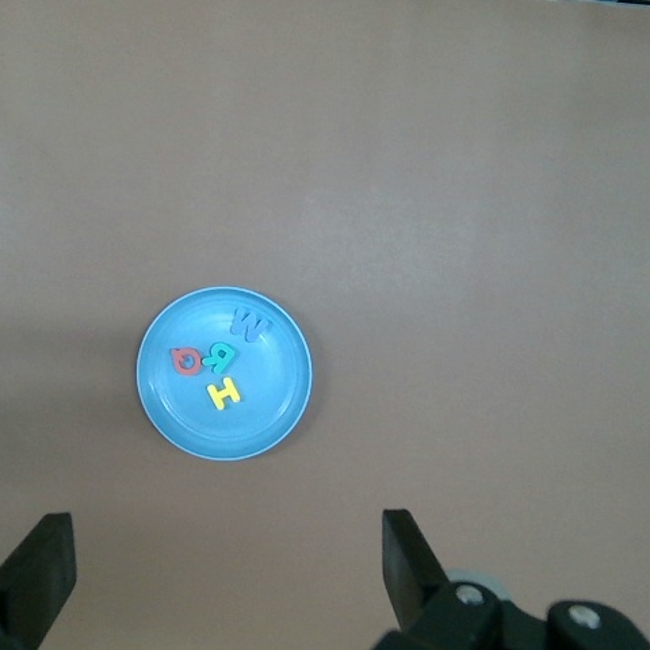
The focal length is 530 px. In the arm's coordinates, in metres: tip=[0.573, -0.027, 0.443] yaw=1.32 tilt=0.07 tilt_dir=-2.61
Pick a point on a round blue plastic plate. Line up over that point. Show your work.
Round blue plastic plate: at (224, 358)
Where the gripper would land: (270, 353)
Gap right in the image ~ -0.054 m
Gap up in the image ~ -0.003 m
Image right, in the arm's axes = (cos(yaw), sin(yaw)) = (cos(1.32), sin(1.32)) = (0.248, 0.969)
Image up, in the arm's axes = (-sin(yaw), cos(yaw)) = (-0.969, 0.248)
Move = gap right * image right + gap up * image up = -0.054 * (0.248, 0.969) + (-0.003) * (-0.969, 0.248) = (-0.010, -0.053) m
New position = tip + move = (0.573, -0.027) + (-0.010, -0.053) = (0.563, -0.080) m
Distance to move = sqrt((-0.010)**2 + (-0.053)**2) = 0.054 m
Lined up before the move (within 0.02 m)? 0.054 >= 0.02, so no
